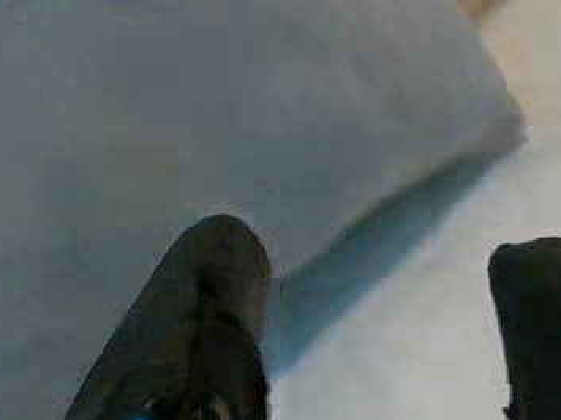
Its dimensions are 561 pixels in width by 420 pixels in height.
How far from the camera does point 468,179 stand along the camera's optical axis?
1.326 feet

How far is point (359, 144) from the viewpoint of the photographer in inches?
12.57

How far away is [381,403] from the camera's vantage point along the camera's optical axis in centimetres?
28.9

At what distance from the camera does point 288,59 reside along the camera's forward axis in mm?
285

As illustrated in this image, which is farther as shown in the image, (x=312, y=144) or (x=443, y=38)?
(x=443, y=38)

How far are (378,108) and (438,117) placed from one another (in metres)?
0.055

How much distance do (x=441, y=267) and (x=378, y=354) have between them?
66mm

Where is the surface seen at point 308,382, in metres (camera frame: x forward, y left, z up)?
(0.312, -0.014, -0.084)

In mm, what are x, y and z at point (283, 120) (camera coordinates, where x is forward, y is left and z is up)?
(283, -1, 39)

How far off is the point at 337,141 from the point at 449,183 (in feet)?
0.438

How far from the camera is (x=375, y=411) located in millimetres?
286

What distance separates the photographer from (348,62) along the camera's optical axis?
0.311 metres

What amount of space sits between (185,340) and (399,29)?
11.98 inches

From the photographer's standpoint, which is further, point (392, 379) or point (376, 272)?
point (376, 272)

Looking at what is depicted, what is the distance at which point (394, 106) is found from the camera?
338 mm

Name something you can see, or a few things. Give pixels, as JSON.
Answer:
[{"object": "pillow", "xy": [125, 123]}]

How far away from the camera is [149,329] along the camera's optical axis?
0.072 metres
